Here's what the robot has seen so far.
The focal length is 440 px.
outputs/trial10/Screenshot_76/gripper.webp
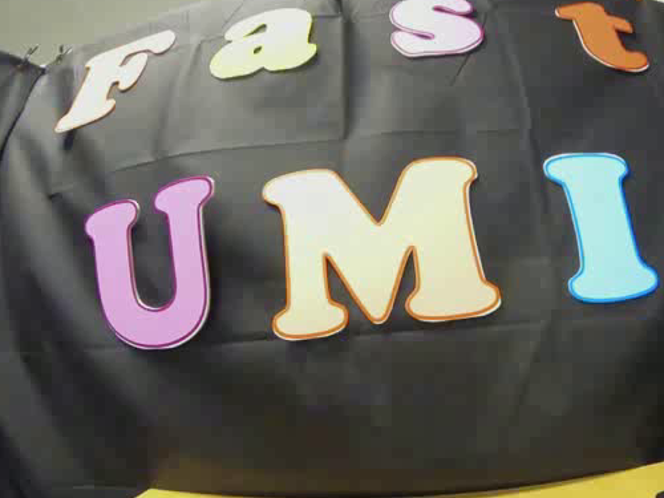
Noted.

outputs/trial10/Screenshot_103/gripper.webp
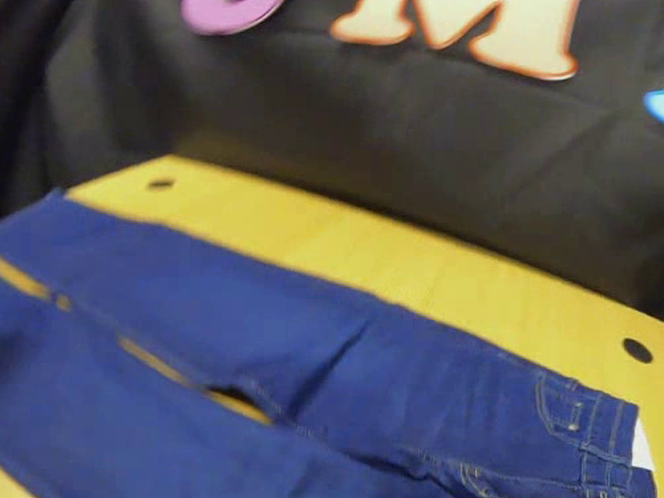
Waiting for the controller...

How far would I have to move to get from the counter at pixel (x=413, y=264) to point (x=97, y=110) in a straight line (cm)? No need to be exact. 86 centimeters
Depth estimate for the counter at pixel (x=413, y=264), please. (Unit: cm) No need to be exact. 61 centimeters
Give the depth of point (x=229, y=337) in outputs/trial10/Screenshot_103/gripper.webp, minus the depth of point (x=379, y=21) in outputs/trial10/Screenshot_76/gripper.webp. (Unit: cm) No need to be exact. -42 centimeters
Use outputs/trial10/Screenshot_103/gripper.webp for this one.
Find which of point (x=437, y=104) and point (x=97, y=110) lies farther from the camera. point (x=97, y=110)
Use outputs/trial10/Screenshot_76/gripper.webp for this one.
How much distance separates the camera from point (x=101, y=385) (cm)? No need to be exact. 73 centimeters
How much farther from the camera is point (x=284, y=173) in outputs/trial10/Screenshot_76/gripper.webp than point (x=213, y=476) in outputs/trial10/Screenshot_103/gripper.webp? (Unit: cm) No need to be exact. 50 centimeters
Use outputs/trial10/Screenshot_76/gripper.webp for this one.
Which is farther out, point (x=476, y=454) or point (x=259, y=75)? point (x=259, y=75)
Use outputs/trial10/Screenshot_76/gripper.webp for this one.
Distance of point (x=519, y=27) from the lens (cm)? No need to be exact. 75 centimeters
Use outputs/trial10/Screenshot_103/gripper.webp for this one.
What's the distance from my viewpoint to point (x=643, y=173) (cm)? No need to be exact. 52 centimeters
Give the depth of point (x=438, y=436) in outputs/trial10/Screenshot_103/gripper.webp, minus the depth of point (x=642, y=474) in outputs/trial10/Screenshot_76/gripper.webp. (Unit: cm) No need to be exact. -17 centimeters
